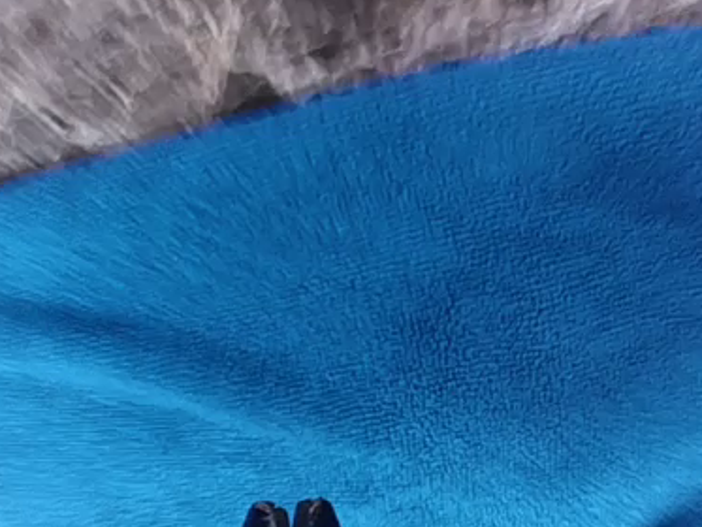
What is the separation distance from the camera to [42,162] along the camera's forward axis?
12.6 centimetres

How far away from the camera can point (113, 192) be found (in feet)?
0.40

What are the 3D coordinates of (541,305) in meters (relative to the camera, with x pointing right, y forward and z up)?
(0.034, 0.113, -0.008)

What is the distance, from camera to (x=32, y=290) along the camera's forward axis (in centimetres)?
13.2

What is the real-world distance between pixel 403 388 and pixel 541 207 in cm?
4.3

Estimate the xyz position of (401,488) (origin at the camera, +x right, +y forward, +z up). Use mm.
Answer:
(11, 128, -46)

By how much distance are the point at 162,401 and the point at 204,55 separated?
0.238ft

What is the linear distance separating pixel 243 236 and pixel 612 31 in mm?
77

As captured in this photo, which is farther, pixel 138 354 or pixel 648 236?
pixel 138 354

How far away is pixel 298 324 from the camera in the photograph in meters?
0.12

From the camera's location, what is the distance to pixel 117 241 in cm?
12.5

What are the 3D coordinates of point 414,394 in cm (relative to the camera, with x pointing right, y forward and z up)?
(1.2, 12.2, -2.5)

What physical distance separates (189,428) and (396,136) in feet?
0.25

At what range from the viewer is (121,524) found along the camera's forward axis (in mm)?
147

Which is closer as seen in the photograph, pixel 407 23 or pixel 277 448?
pixel 407 23

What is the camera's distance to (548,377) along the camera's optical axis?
116 mm

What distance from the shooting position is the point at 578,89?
10.2 cm

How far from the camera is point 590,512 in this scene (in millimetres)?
123

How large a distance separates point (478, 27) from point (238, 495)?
0.11 m
